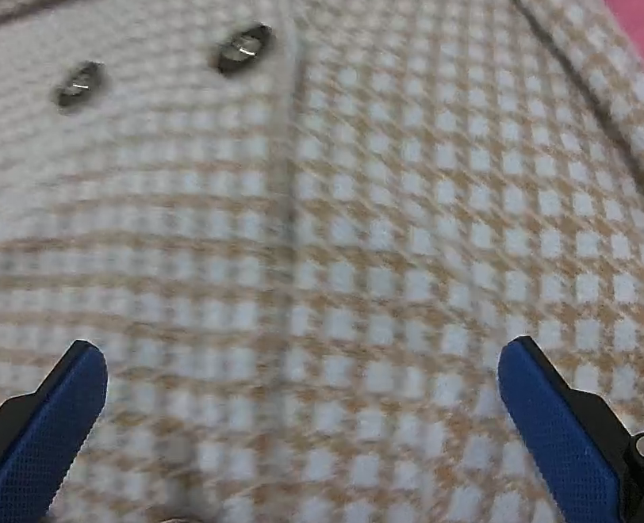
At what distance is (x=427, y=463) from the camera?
0.404 ft

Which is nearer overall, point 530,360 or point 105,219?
point 530,360

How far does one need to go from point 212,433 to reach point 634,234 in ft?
0.487

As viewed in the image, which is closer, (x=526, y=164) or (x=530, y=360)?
(x=530, y=360)

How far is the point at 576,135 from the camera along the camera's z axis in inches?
6.39

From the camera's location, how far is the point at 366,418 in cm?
13.1

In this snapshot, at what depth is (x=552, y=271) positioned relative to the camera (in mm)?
142

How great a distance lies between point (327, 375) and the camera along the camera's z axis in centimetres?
13.6

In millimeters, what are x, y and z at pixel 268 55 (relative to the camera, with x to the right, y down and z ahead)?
(-21, -83, 184)

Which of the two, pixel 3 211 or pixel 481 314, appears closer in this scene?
pixel 481 314

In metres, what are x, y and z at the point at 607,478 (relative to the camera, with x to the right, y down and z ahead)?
(0.050, 0.039, 0.070)

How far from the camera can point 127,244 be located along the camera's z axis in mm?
153

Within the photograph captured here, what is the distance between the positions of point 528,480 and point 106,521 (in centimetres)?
12.2

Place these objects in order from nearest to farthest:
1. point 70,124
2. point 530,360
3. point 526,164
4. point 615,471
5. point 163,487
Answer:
point 615,471, point 530,360, point 163,487, point 526,164, point 70,124

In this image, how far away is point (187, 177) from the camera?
16.1 cm

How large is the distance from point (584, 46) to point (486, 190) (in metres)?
0.077

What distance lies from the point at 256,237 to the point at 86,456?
90mm

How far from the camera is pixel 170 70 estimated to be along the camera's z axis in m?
0.192

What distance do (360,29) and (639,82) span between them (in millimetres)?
118

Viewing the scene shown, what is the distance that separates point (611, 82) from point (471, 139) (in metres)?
0.060

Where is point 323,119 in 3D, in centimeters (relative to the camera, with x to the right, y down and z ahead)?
(0.1, -5.1, 17.3)

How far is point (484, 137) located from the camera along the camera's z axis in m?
0.164

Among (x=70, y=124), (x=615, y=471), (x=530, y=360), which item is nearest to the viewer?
(x=615, y=471)
